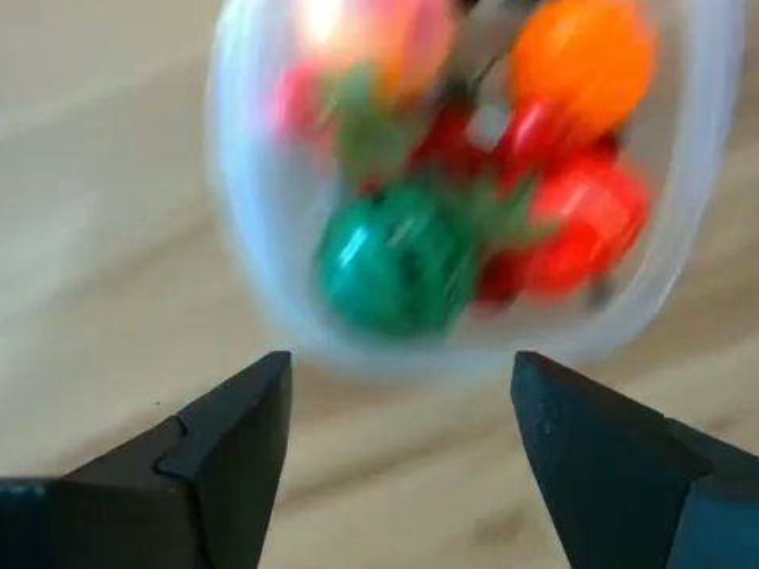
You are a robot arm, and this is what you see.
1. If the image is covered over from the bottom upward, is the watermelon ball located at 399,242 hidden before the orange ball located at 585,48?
Yes
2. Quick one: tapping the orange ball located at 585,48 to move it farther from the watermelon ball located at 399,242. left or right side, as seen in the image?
Left
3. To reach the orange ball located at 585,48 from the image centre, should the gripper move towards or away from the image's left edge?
Away from
